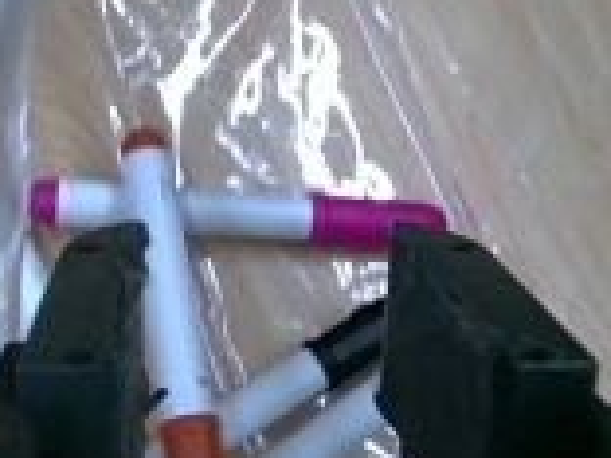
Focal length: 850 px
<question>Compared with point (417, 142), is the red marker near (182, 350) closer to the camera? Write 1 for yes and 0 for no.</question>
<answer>1</answer>
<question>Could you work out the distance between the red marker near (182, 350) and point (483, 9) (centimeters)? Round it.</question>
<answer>18 centimeters</answer>
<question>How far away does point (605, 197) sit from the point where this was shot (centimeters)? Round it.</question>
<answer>32 centimeters</answer>
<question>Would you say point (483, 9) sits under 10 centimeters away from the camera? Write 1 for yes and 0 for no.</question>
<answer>0</answer>
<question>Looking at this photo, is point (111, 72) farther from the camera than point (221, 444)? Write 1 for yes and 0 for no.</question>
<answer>1</answer>
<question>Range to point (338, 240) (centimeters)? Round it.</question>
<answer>28 centimeters</answer>
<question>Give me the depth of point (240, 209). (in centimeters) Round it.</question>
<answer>27 centimeters</answer>
